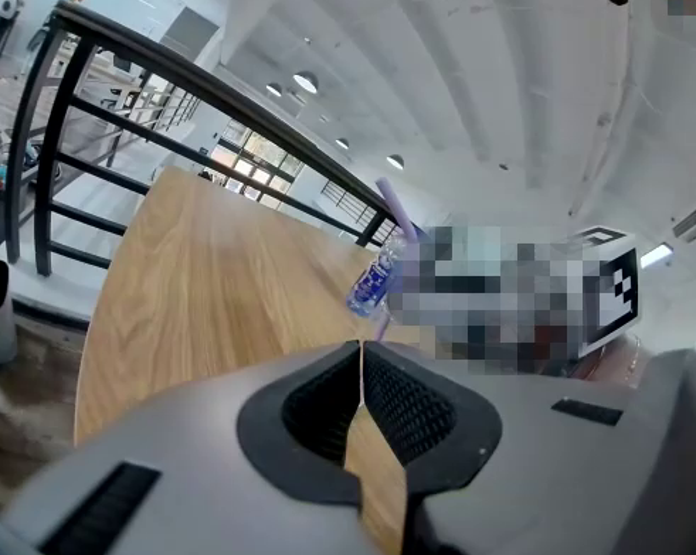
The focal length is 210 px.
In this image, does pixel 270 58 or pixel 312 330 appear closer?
pixel 312 330

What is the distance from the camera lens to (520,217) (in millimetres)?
3969

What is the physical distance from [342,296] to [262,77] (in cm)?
738.6

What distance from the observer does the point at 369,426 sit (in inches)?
9.07

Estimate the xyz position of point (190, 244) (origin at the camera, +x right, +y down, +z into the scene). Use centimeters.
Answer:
(-24.7, -4.4, 29.3)

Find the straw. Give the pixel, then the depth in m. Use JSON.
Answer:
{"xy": [391, 201], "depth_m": 0.149}

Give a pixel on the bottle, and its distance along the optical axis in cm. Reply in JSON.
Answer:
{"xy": [372, 285], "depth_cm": 42.4}

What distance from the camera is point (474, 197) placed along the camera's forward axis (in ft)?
15.506

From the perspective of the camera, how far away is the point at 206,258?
11.64 inches

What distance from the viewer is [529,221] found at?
3.864 m

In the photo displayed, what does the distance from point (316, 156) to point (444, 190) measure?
18.316 feet

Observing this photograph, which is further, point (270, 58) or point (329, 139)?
point (329, 139)

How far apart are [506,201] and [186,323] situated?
598.8cm

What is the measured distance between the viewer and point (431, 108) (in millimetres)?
3624

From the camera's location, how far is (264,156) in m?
6.703

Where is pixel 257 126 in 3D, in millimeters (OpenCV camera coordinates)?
(-316, -497, 583)

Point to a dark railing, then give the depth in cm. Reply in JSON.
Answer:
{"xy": [189, 74], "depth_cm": 36.3}

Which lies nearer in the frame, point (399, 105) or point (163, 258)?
point (163, 258)

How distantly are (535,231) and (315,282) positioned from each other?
17.616 feet

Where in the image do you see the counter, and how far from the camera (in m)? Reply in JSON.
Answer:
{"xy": [200, 279], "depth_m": 0.259}

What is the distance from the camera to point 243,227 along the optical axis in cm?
44.8
